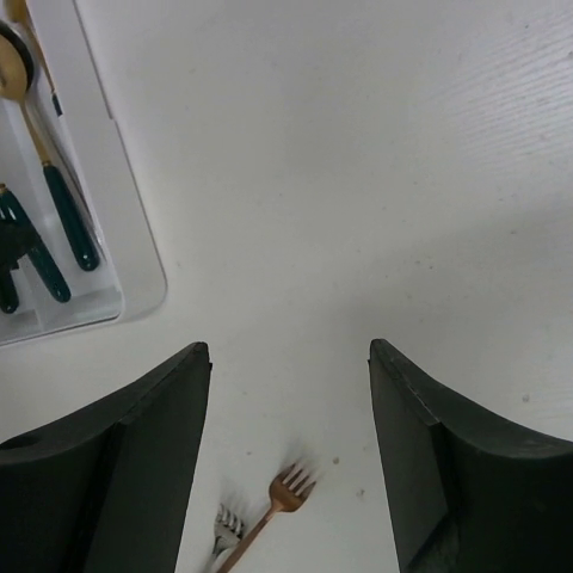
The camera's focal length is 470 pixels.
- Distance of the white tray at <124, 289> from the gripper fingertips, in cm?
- It's 19.6 cm.
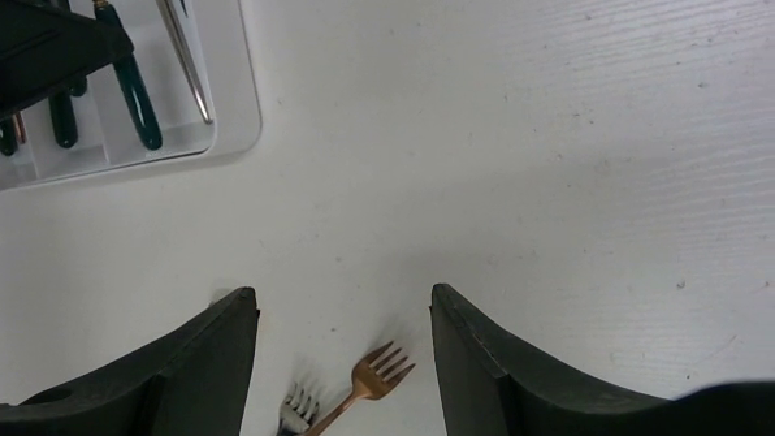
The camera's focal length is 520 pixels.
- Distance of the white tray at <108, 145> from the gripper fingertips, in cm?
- It's 26.3 cm.
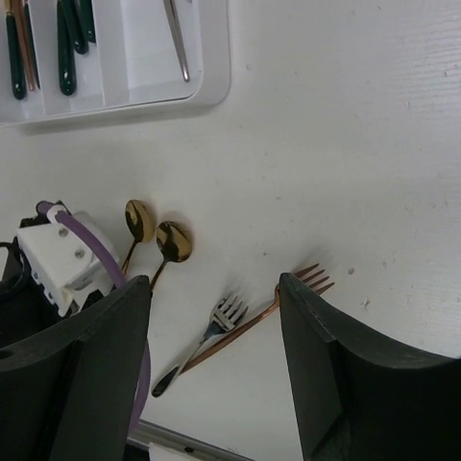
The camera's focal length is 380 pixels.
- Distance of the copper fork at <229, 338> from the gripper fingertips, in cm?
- It's 21.4 cm.
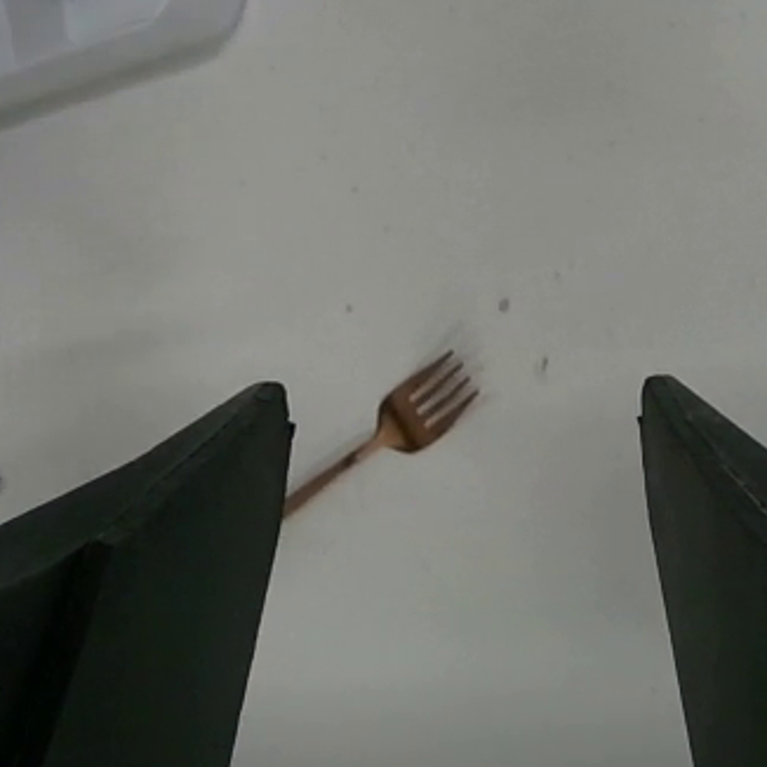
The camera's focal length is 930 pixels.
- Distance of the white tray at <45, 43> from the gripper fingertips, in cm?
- It's 36.1 cm.
